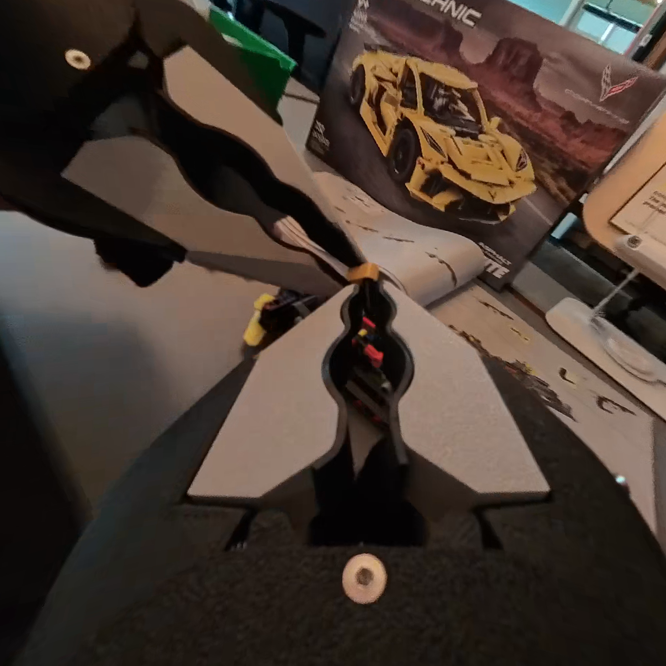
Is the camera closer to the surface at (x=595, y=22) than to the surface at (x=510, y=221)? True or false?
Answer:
false
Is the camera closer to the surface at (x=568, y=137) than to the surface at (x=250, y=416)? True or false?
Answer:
false
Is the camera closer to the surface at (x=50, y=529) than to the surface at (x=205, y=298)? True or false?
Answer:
true
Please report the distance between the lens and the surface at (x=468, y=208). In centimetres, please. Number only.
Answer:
45.7
